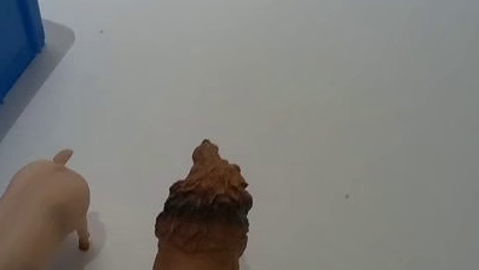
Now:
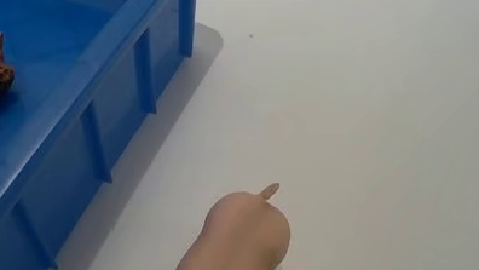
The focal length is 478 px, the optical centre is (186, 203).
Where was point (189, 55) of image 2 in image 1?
[39, 50]
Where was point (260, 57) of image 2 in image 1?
[108, 49]
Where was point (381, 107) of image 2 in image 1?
[213, 86]
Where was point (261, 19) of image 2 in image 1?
[113, 16]
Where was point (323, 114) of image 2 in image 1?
[160, 96]
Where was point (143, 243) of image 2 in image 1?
out of view
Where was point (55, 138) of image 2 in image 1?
out of view
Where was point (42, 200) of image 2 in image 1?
out of view
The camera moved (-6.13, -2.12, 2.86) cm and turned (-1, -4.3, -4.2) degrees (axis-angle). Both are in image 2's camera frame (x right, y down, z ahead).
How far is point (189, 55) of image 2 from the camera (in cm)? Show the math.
In image 1: (39, 50)
Lens distortion: small
Without the rotation = (39, 50) rotated by (1, 4.3, 4.2) degrees = (88, 35)
Parallax in x = 88 − 189 = -101 px
Pixels from centre = 88 − 186 = -98 px
Depth = (focal length × move right − pixels from centre × move ahead) / parallax = (478 × (-6.13) − (-98) × 2.86) / (-101) = (-2930.14 − (-280.28)) / (-101) = -2649.86 / (-101) = 26.2 cm
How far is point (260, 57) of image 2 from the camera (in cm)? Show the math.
In image 1: (108, 49)
Lens distortion: small
Without the rotation = (108, 49) rotated by (1, 4.3, 4.2) degrees = (156, 37)
Parallax in x = 156 − 260 = -104 px
Pixels from centre = 156 − 186 = -30 px
Depth = (focal length × move right − pixels from centre × move ahead) / parallax = (478 × (-6.13) − (-30) × 2.86) / (-104) = (-2930.14 − (-85.8)) / (-104) = -2844.34 / (-104) = 27.3 cm
